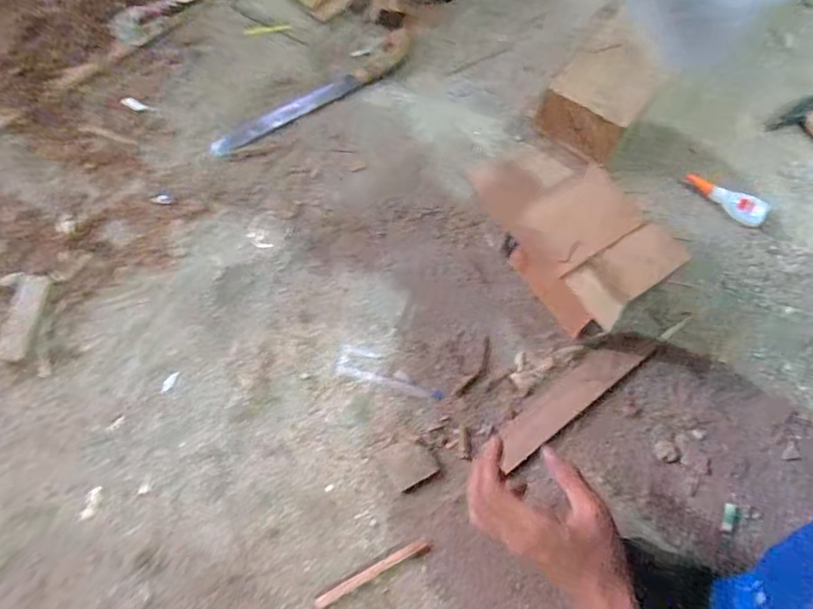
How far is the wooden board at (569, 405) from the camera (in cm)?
53.6
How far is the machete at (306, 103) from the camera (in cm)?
70.5
